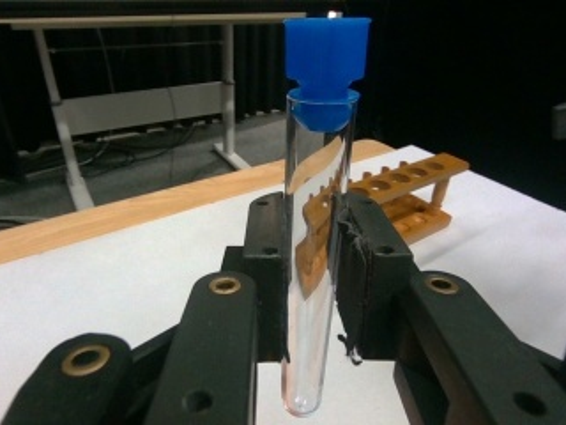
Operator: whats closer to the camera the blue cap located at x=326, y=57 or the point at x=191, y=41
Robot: the blue cap located at x=326, y=57
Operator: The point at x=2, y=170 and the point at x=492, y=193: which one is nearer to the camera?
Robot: the point at x=492, y=193
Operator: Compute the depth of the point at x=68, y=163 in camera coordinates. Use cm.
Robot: roughly 159 cm
